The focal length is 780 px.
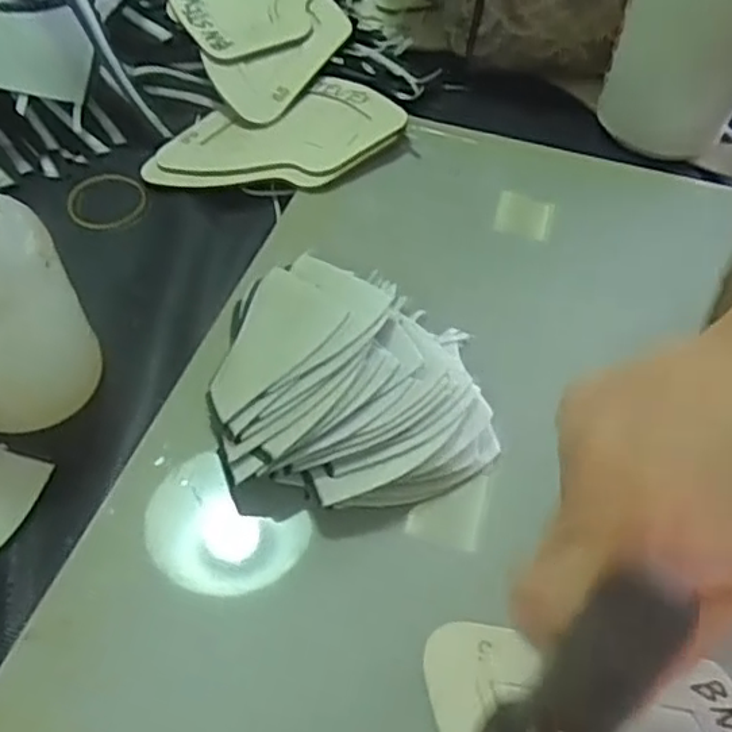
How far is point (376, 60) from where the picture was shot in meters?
0.528

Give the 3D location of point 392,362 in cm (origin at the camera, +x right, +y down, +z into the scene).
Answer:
(1.1, -0.1, 32.0)

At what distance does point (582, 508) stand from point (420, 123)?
324mm

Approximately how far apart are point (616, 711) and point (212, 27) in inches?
17.83

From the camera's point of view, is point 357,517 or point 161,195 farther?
point 161,195

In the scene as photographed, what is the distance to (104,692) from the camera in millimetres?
267

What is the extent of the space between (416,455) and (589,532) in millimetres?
109

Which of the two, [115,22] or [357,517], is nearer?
[357,517]

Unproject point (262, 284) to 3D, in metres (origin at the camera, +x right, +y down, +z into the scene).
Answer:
(-0.049, -0.039, 0.370)

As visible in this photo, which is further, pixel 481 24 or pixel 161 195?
pixel 481 24

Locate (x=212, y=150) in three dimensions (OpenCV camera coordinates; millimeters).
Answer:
(-91, -127, 458)

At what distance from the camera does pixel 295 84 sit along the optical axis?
48.4cm

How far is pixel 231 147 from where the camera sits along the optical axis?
45.9 cm

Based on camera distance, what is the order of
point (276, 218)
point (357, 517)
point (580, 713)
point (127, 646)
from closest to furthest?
point (580, 713) → point (127, 646) → point (357, 517) → point (276, 218)

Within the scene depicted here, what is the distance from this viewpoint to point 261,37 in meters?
0.497

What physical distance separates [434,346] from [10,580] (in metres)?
0.199

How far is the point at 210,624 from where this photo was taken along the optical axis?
0.286 m

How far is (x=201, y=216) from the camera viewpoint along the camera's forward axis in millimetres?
447

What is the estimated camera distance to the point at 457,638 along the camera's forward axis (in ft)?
0.909

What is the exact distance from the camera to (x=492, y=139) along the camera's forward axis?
46.9 centimetres

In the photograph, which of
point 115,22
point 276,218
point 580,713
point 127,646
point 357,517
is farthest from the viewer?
point 115,22

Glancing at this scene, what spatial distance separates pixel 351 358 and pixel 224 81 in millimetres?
248

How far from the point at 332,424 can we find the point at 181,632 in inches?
3.70
